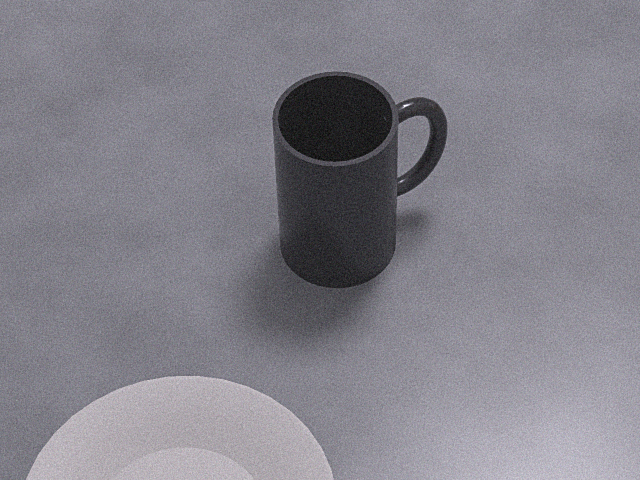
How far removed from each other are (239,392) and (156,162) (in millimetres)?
182

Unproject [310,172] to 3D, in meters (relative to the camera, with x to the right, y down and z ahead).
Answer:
(-0.005, -0.035, 0.942)

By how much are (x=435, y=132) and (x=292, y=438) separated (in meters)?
0.189

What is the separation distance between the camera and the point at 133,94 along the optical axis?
110.9cm

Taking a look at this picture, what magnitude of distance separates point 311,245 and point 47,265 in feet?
0.505

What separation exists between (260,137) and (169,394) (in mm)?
196

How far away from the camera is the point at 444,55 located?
3.685 ft

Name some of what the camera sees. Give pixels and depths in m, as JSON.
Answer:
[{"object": "mug", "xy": [349, 196], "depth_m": 0.954}]

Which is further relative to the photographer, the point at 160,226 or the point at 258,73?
the point at 258,73

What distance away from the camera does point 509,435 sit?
3.138ft

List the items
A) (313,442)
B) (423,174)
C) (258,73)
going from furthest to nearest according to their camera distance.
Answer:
(258,73)
(423,174)
(313,442)

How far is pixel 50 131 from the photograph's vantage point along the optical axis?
3.582ft

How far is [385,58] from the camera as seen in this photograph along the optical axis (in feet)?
3.683

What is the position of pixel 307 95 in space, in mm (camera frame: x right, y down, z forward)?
(-7, -77, 979)

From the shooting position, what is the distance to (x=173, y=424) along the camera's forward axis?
954 millimetres

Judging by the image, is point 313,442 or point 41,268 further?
point 41,268

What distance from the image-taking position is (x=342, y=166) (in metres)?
0.934

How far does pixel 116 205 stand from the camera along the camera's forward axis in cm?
105.6
